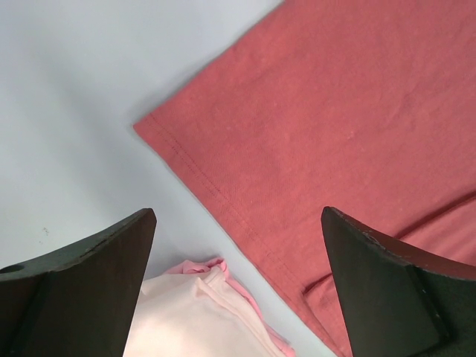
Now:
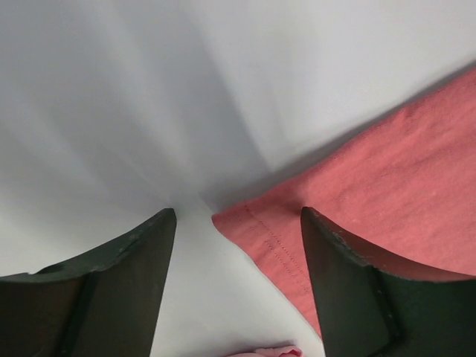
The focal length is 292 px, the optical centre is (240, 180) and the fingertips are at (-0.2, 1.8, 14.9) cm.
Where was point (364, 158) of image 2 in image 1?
[217, 80]
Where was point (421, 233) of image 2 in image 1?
[280, 138]
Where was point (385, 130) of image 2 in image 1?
[223, 60]
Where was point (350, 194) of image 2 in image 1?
[218, 107]
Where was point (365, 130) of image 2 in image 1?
[212, 61]
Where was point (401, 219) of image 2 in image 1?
[260, 125]
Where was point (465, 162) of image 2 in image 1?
[284, 79]
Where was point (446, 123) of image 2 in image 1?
[259, 53]
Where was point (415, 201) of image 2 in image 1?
[264, 111]
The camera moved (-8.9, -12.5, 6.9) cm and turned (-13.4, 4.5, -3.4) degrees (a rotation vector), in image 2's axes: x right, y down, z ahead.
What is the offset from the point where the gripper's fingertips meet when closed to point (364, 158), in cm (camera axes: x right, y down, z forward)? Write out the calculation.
Match in image 1: (217, 80)
Lens distortion: small
Corrected for the turn = (217, 80) rotated by (13.4, -4.5, 3.4) degrees = (198, -8)
Disparity in x = 198 − 364 = -166 px
Pixels from centre = 198 − 240 = -42 px
Depth = (focal length × move right − pixels from centre × move ahead) / disparity = (292 × (-8.9) − (-42) × 6.9) / (-166) = (-2598.8 − (-289.8)) / (-166) = -2309 / (-166) = 13.9 cm
Right of the camera = (x − centre x) × depth / focal length = (364 − 240) × 13.9 / 292 = 5.9 cm
Down from the camera = (y − centre y) × depth / focal length = (158 − 180) × 13.9 / 292 = -1.0 cm
From the fingertips = (right, down, depth) − fingertips = (5.9, -1.0, 13.9) − (-0.2, 1.8, 14.9) = (6.1, -2.8, -1.0) cm
Between the fingers? no
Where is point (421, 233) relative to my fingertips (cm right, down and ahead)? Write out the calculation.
Match in image 1: (280, 138)
Lens distortion: small
Corrected for the turn = (280, 138) rotated by (13.4, -4.5, 3.4) degrees = (263, 67)
Disparity in y = 67 − 233 = -166 px
Pixels from centre = 67 − 180 = -113 px
Depth = (focal length × move down − pixels from centre × move ahead) / disparity = (292 × (-12.5) − (-113) × 6.9) / (-166) = (-3650 − (-779.7)) / (-166) = -2870.3 / (-166) = 17.3 cm
Right of the camera ≈ 10.9 cm
Down from the camera ≈ 3.2 cm
From the fingertips = (right, down, depth) − fingertips = (10.9, 3.2, 17.3) − (-0.2, 1.8, 14.9) = (11.1, 1.4, 2.4) cm
Between the fingers? no
